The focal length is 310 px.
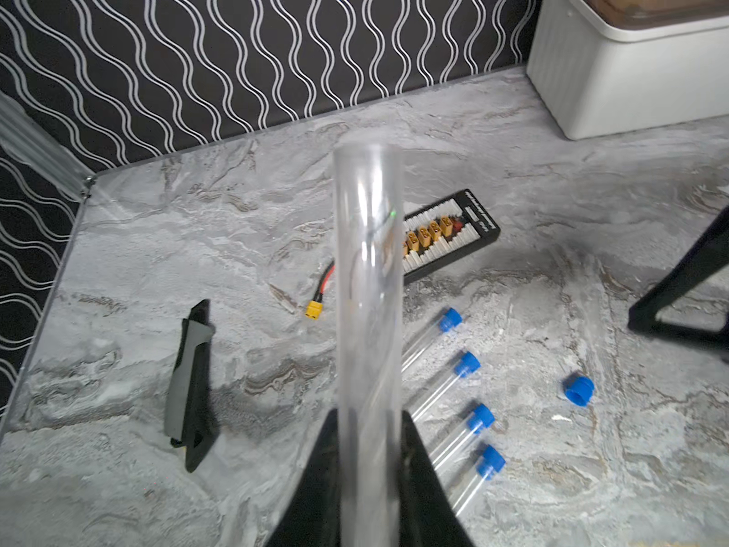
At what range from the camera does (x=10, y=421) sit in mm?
327

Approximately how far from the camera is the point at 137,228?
0.428 metres

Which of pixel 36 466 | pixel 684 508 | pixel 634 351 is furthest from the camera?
pixel 36 466

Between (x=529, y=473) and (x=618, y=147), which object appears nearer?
(x=529, y=473)

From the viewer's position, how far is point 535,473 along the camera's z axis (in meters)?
0.243

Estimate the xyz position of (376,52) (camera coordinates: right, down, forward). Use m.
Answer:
(0.019, -0.330, 0.472)

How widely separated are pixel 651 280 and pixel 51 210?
784 millimetres

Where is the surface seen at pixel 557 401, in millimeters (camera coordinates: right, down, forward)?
(166, 102, 262)

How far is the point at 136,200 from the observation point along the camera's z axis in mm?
456

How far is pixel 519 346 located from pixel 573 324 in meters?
0.057

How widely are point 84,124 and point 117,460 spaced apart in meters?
0.465

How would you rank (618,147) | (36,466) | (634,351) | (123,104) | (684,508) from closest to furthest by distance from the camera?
(684,508) < (634,351) < (36,466) < (618,147) < (123,104)

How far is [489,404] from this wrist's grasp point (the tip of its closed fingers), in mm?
210

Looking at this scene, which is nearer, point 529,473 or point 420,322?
point 529,473

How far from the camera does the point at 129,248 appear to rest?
0.413 meters

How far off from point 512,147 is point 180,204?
47.0cm

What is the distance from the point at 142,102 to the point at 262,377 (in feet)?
1.456

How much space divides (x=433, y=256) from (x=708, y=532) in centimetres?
27.2

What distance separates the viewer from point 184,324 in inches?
13.15

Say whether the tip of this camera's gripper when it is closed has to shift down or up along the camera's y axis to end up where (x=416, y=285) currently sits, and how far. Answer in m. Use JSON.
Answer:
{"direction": "up", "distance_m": 0.035}

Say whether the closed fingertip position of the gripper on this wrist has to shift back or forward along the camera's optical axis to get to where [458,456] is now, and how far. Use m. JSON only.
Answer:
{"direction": "forward", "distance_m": 0.157}

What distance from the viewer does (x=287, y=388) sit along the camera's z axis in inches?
11.79

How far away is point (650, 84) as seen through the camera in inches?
12.69

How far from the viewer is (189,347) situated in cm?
31.8

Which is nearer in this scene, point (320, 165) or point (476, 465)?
point (476, 465)

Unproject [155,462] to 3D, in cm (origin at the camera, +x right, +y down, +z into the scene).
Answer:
(-18.5, 15.7, 28.7)

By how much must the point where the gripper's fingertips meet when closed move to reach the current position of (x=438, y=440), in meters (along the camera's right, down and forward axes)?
(0.059, 0.085, 0.165)
